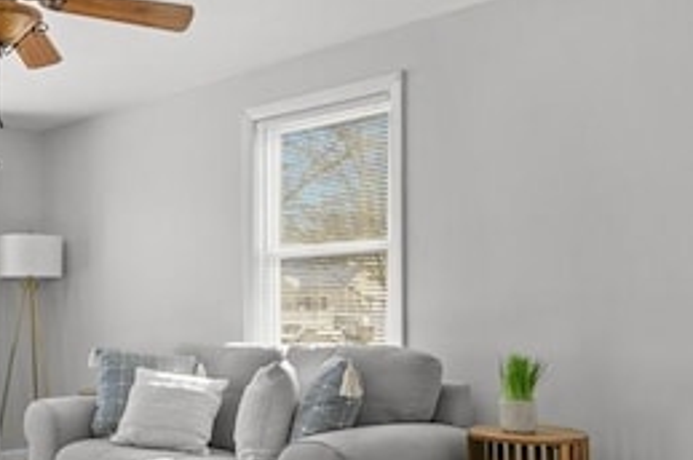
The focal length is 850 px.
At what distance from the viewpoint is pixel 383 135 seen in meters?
4.21

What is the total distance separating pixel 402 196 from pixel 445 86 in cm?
51

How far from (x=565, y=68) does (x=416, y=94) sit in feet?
2.18

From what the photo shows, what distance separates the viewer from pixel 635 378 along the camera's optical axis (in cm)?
340

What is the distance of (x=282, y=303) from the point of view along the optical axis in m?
4.49

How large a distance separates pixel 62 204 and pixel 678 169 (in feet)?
12.7

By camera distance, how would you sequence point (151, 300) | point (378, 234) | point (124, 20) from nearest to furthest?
point (124, 20) → point (378, 234) → point (151, 300)

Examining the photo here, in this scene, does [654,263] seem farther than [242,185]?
No

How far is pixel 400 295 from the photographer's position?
3.99m

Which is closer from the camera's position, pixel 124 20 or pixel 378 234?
pixel 124 20

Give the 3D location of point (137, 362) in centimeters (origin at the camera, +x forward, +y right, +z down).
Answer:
(401, -102, 65)

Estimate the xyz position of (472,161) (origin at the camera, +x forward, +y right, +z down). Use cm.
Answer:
(385, 51, -28)

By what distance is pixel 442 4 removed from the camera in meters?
3.87

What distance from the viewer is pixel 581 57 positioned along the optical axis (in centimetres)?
363

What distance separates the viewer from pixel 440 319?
12.7ft

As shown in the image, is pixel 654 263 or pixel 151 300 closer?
pixel 654 263

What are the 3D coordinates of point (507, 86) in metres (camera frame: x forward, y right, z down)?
(3.80, 0.63, -0.58)

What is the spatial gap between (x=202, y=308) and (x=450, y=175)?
167 cm

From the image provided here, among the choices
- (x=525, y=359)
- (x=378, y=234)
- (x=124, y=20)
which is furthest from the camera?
(x=378, y=234)

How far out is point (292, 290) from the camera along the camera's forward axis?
4450mm

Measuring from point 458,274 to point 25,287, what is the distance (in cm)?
325

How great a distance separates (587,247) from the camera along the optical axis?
3.55 m

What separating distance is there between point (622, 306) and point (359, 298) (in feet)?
3.98
